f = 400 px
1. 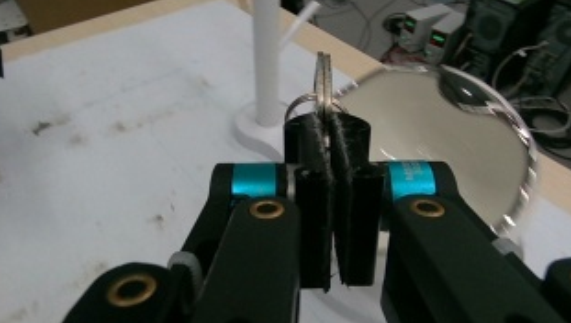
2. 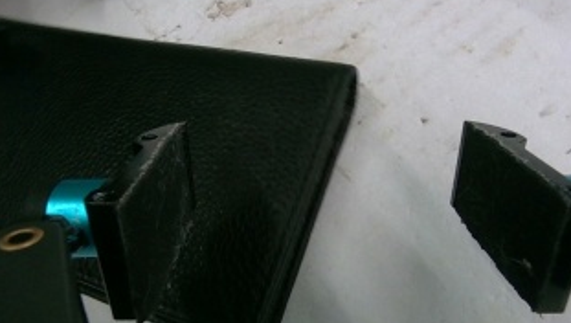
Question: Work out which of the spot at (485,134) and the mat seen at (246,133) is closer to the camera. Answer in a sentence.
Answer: When the spot at (485,134) and the mat seen at (246,133) are compared by distance to the camera, the closer is the spot at (485,134).

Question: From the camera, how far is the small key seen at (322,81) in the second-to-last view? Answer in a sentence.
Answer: The estimated depth of the small key seen at (322,81) in the second-to-last view from the camera is 11 centimeters.

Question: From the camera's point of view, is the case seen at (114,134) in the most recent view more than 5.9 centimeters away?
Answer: yes

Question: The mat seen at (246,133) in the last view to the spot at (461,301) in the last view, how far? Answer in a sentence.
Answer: The mat seen at (246,133) in the last view and the spot at (461,301) in the last view are 8 centimeters apart.

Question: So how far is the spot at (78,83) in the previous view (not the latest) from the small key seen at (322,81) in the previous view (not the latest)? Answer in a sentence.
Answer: The straight-line distance between the spot at (78,83) in the previous view (not the latest) and the small key seen at (322,81) in the previous view (not the latest) is 39 centimeters.

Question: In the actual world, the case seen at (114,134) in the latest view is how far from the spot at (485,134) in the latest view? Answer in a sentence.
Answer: In the real scene, the case seen at (114,134) in the latest view and the spot at (485,134) in the latest view are separated by 12 centimeters, point to point.

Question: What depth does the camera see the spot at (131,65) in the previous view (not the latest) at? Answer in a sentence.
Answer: Seen from the camera, the spot at (131,65) in the previous view (not the latest) lies at a depth of 45 centimeters.

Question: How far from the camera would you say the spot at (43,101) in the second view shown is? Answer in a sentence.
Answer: In camera coordinates, the spot at (43,101) in the second view shown has a depth of 16 centimeters.

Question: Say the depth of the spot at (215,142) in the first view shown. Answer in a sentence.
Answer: The spot at (215,142) in the first view shown sits 36 centimeters from the camera.

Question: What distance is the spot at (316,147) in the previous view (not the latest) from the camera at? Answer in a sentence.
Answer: Relative to the camera, the spot at (316,147) in the previous view (not the latest) sits at a depth of 9 centimeters.

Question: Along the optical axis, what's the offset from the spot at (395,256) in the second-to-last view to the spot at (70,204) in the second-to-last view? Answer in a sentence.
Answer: The spot at (70,204) in the second-to-last view is more remote from the camera than the spot at (395,256) in the second-to-last view by 23 centimeters.

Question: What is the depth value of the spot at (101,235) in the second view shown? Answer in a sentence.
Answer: The camera sees the spot at (101,235) in the second view shown at a depth of 7 centimeters.

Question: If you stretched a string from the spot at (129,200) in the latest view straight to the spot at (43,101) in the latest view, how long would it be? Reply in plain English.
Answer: Straight-line distance, the spot at (129,200) in the latest view to the spot at (43,101) in the latest view: 11 centimeters.

